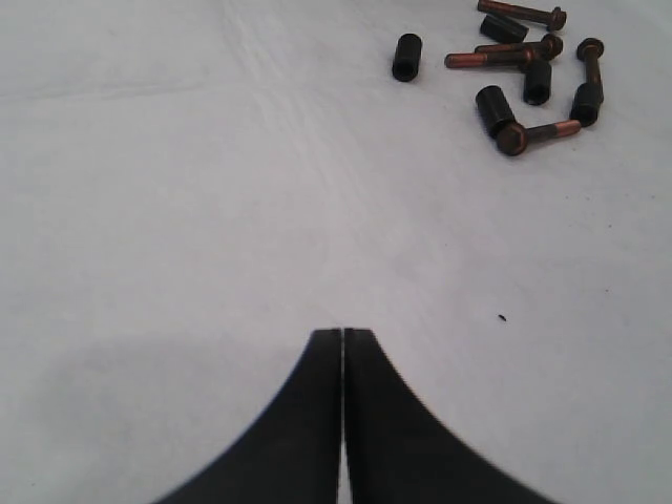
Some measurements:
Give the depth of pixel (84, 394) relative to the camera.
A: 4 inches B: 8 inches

B

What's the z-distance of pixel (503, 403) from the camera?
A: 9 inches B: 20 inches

A

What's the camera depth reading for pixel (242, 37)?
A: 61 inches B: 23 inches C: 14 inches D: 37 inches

C

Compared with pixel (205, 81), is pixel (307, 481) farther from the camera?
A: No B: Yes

A

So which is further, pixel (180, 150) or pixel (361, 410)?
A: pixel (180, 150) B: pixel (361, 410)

A

